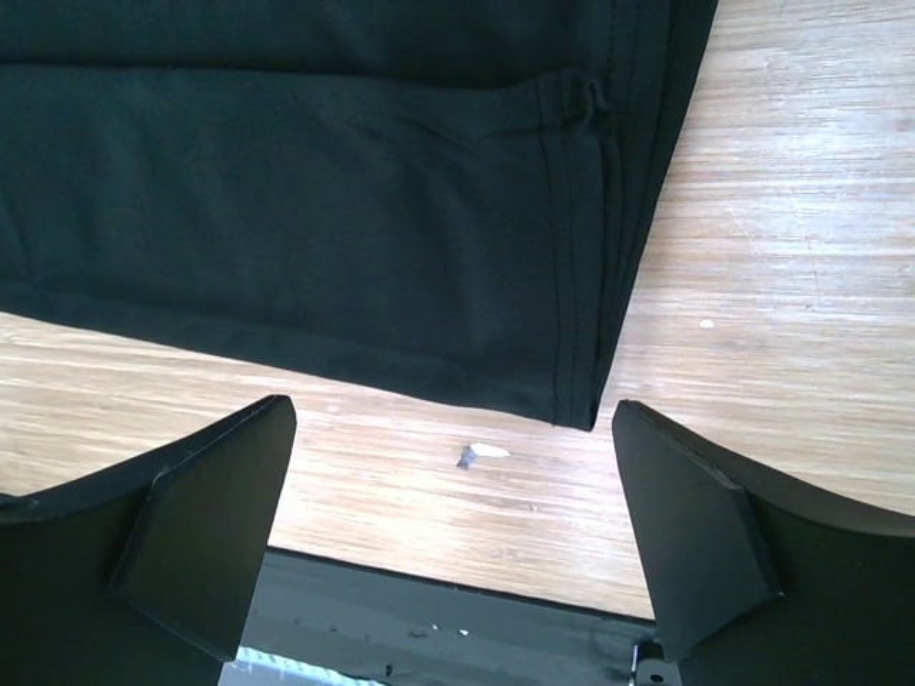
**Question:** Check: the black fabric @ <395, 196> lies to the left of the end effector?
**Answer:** Yes

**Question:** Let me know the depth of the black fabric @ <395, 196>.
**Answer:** 19.5 cm

